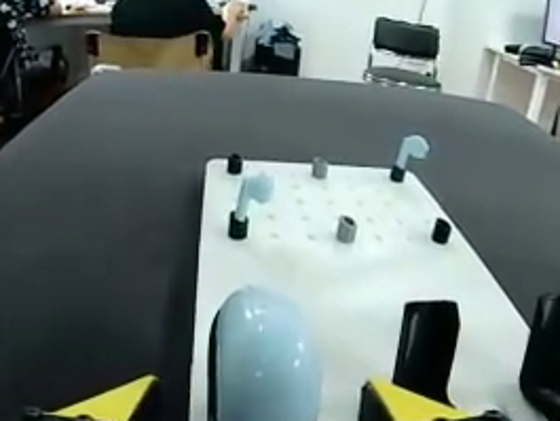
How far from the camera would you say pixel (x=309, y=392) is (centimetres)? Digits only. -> 9.2
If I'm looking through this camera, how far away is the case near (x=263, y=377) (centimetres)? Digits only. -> 8.9
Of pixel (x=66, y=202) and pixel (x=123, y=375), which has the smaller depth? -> pixel (x=123, y=375)
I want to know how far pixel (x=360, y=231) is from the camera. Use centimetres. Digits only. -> 25.6
